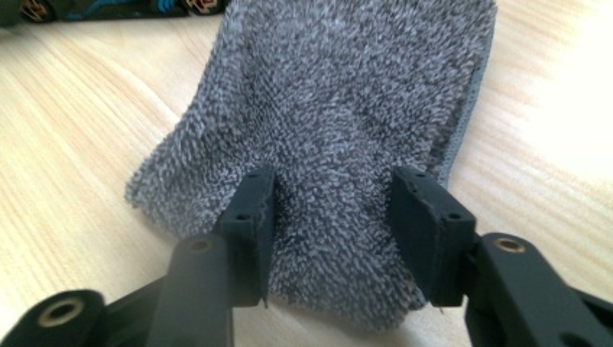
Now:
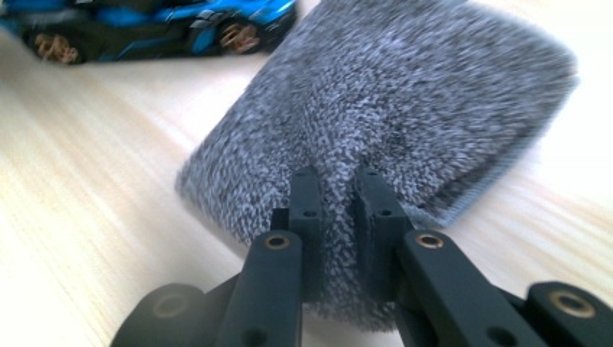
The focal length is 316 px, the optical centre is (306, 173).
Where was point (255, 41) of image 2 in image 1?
[213, 1]
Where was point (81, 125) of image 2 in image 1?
[46, 74]
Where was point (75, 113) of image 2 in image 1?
[42, 64]
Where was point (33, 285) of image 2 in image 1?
out of view
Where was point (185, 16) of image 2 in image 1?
out of view
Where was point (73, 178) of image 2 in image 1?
[32, 120]
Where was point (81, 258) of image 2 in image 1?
[32, 188]
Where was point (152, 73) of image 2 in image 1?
[119, 31]
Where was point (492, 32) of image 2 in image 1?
out of view
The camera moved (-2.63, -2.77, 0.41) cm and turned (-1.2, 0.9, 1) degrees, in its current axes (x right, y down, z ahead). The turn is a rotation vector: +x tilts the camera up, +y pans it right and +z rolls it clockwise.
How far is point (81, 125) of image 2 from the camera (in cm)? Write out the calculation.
In image 1: (46, 74)
Lens distortion: small
With the camera's turn undone = (46, 74) rotated by (1.2, -0.9, -1) degrees = (34, 70)
Parallax in y = 70 - 125 = -55 px
Pixels from centre = 70 - 173 = -103 px
Depth = (focal length · move down - pixels from centre · move ahead) / parallax = (316 · (-2.77) - (-103) · 0.41) / (-55) = (-875.32 - (-42.23)) / (-55) = -833.09 / (-55) = 15.1 cm
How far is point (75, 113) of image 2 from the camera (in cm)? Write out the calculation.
In image 1: (42, 64)
Lens distortion: small
With the camera's turn undone = (42, 64) rotated by (1.2, -0.9, -1) degrees = (29, 60)
Parallax in y = 60 - 113 = -53 px
Pixels from centre = 60 - 173 = -113 px
Depth = (focal length · move down - pixels from centre · move ahead) / parallax = (316 · (-2.77) - (-113) · 0.41) / (-53) = (-875.32 - (-46.33)) / (-53) = -828.99 / (-53) = 15.6 cm
